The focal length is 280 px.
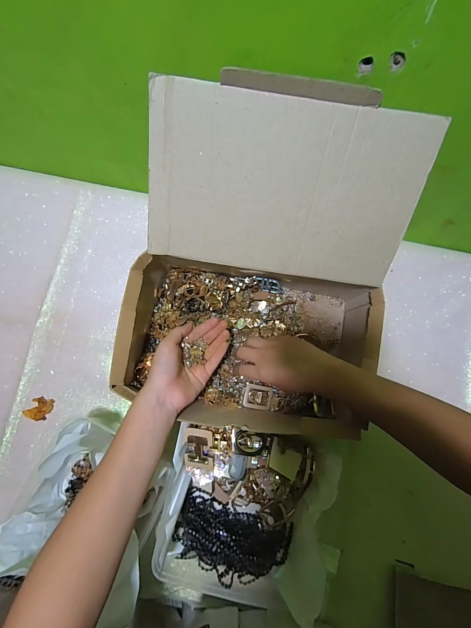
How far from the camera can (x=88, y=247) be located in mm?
482

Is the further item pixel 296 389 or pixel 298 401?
pixel 298 401

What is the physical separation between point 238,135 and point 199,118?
46 millimetres

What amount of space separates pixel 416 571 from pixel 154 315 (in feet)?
1.756

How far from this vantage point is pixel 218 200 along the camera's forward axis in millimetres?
340

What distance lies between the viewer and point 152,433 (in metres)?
0.299

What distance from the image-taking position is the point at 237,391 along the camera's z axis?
0.422m

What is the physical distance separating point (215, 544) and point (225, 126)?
510mm

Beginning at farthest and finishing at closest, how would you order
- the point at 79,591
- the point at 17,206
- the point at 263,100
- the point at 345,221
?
the point at 17,206 > the point at 345,221 > the point at 263,100 > the point at 79,591

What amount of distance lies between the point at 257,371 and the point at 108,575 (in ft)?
0.779

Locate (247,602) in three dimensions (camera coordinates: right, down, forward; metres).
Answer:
(0.015, 0.372, 0.360)

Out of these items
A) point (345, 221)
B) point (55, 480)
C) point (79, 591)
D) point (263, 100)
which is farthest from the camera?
point (55, 480)

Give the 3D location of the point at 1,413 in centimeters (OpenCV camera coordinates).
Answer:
(-35.9, 15.2, 42.4)

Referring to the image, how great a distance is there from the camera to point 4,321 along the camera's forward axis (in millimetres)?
443

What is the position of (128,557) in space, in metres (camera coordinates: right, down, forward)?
(-0.127, 0.288, 0.329)

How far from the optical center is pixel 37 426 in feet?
1.372

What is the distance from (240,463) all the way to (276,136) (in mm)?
394

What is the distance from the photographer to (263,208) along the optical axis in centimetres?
34.2

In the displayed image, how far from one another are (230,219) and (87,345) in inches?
12.11

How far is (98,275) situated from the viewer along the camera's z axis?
47.2 centimetres

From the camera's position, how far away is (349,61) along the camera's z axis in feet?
0.824

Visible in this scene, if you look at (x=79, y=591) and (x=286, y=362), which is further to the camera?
(x=286, y=362)

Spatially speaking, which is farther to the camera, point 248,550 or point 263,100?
point 248,550
